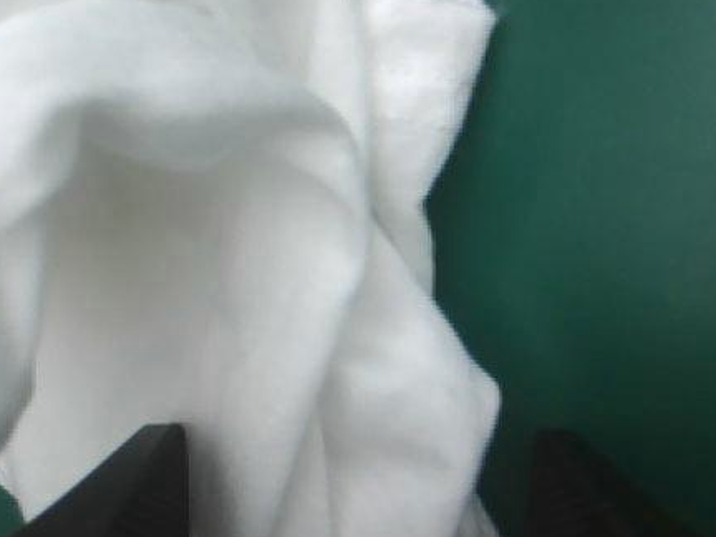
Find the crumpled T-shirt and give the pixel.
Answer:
[154,209]

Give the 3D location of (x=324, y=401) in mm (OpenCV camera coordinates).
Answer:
(-5, 19, 117)

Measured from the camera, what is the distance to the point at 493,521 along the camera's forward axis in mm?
129

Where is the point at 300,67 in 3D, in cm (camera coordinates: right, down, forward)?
(-0.9, -3.1, 12.4)

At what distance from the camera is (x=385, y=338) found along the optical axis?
11.6 cm

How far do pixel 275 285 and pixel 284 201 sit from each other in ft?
0.040

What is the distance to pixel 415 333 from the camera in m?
0.116

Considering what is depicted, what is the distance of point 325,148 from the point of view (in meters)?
0.109

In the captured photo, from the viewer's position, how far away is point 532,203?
118 millimetres

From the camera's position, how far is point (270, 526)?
0.119 meters

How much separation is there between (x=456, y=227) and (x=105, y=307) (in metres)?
0.056

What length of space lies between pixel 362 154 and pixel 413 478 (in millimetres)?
47

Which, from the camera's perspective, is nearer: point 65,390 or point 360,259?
point 360,259

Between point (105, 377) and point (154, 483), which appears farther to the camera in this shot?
point (105, 377)

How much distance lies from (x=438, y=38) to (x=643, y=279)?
0.147ft

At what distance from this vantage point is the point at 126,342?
0.130 metres

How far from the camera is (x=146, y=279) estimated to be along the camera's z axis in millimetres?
125
